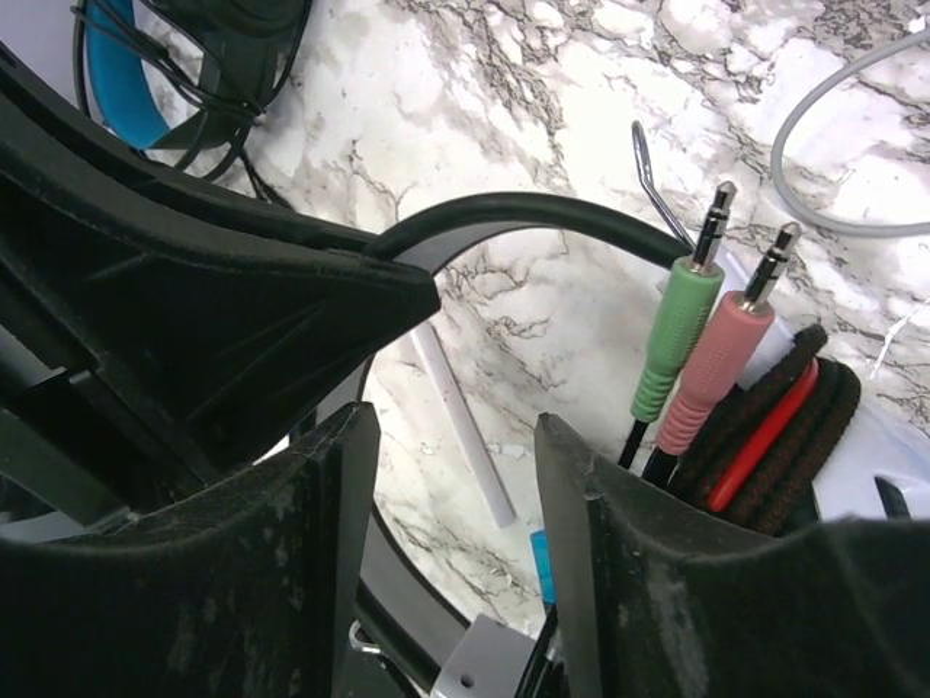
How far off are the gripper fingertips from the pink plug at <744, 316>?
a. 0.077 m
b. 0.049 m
a
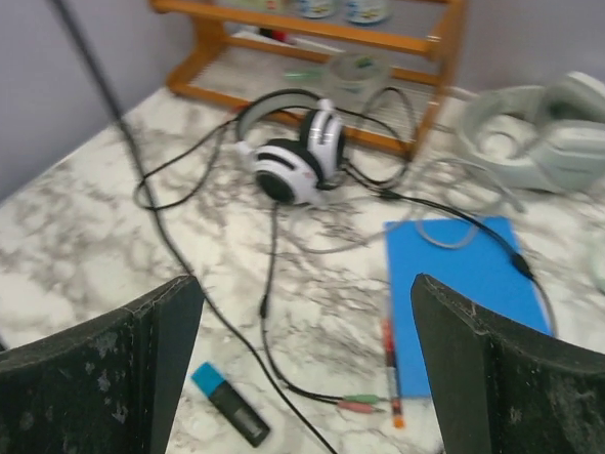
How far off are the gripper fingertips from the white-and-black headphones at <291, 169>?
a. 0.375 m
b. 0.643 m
a
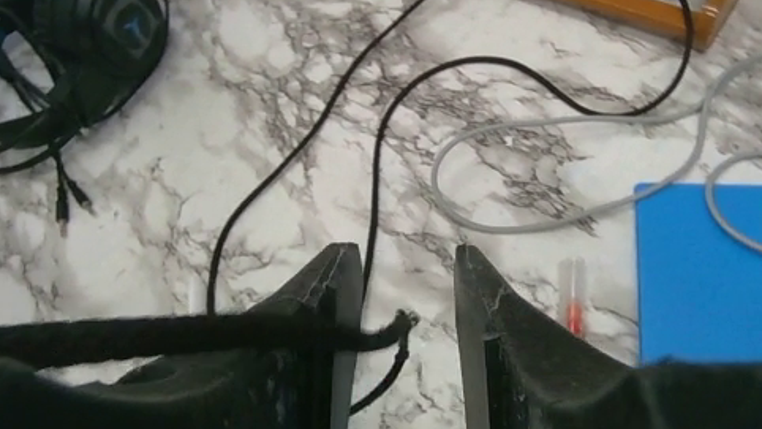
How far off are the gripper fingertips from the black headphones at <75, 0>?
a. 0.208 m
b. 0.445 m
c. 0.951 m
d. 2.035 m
b
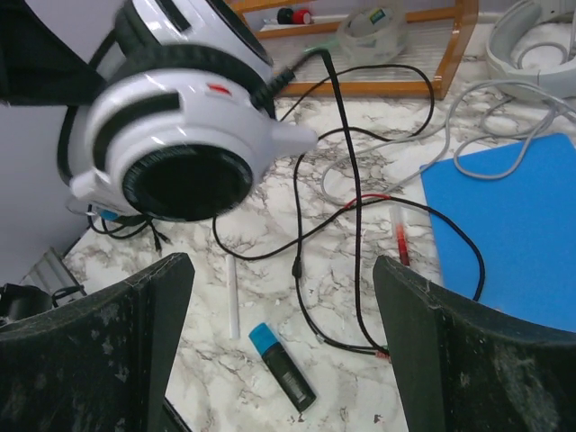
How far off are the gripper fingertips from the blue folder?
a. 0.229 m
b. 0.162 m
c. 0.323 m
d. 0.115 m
c
